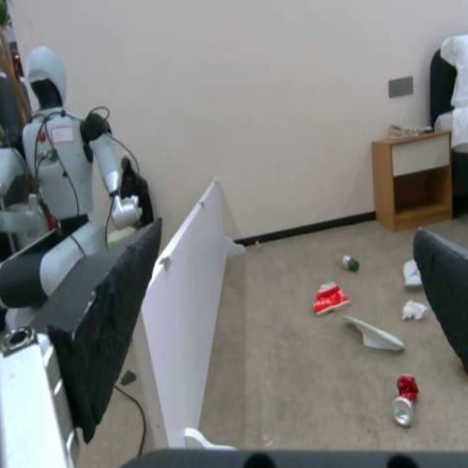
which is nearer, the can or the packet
The can
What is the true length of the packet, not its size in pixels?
~0.15 m
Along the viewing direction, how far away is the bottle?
~1.71 m
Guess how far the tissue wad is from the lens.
~1.25 m
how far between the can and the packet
~0.60 m
